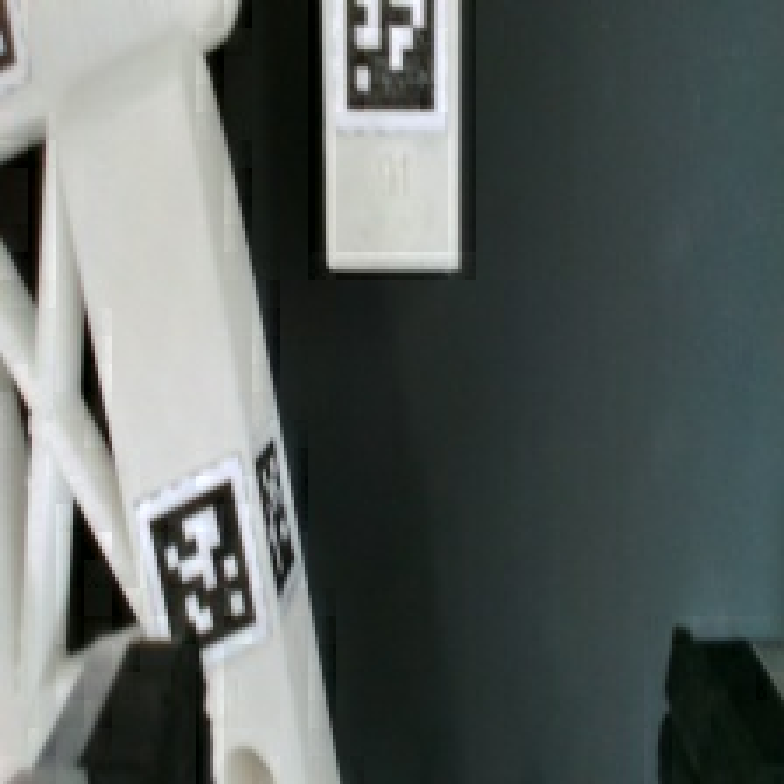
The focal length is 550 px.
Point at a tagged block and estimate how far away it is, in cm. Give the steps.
Location: (393, 141)
Endpoints: (323, 136), (460, 136)
Apparent size = 460 − 323 = 137 px
True size ≈ 3.1 cm
Depth = focal length × true size ÷ apparent size = 550 × 3.1 ÷ 137 = 12.4 cm
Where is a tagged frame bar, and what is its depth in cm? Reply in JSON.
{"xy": [159, 421], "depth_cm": 13.0}
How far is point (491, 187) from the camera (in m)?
0.156
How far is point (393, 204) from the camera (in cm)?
12.7
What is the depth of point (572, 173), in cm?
15.6
